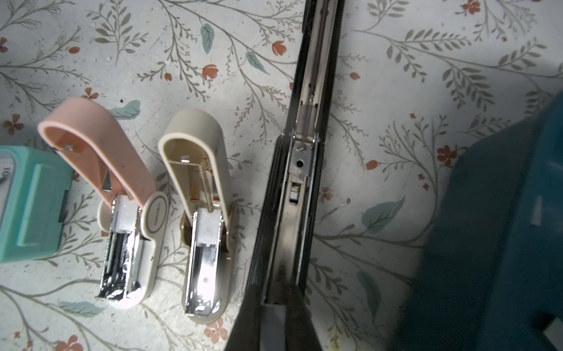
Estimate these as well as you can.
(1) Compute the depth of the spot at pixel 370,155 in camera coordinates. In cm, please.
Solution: approximately 15.3 cm
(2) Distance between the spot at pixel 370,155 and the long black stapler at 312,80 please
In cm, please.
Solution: approximately 6.2 cm
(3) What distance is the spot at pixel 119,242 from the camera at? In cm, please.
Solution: approximately 12.3 cm
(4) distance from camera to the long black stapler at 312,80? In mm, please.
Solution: approximately 133 mm
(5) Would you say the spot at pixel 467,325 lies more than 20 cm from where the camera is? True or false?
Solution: false
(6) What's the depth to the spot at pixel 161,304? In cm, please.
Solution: approximately 13.6 cm
